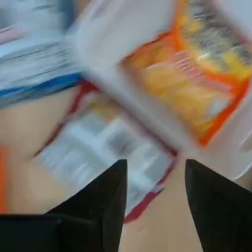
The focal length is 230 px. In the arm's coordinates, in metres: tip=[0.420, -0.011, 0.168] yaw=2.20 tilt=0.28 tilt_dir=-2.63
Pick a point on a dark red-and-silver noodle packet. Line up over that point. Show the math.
Dark red-and-silver noodle packet: pixel (105, 150)
Spot straight below the gripper: (139, 137)
Gap right in the picture ≈ -0.037 m
Gap up in the picture ≈ -0.012 m
Picture right, in the arm's axes = (cos(yaw), sin(yaw)) = (cos(2.20), sin(2.20)) = (-0.589, 0.808)
Picture up, in the arm's axes = (-sin(yaw), cos(yaw)) = (-0.808, -0.589)
Move = gap right * picture right + gap up * picture up = -0.037 * (-0.589, 0.808) + (-0.012) * (-0.808, -0.589) = (0.031, -0.023) m
Goal = tip + move = (0.420, -0.011) + (0.031, -0.023) = (0.451, -0.034) m
Length of the move = sqrt(0.031^2 + (-0.023)^2) = 0.039 m
Lined up to begin with (within 0.02 m)? 0.039 >= 0.02, so no
